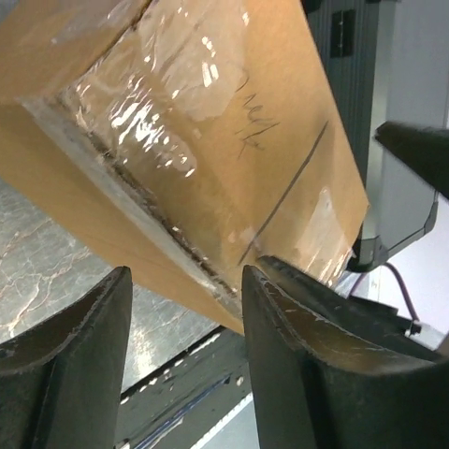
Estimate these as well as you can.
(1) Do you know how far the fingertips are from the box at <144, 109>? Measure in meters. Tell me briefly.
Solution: About 0.06 m from the box at <144, 109>.
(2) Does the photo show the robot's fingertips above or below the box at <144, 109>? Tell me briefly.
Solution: The robot's fingertips appear below the box at <144, 109> in the photo.
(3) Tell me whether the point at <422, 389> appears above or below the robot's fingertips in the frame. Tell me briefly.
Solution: The point at <422, 389> appears below the robot's fingertips in the frame.
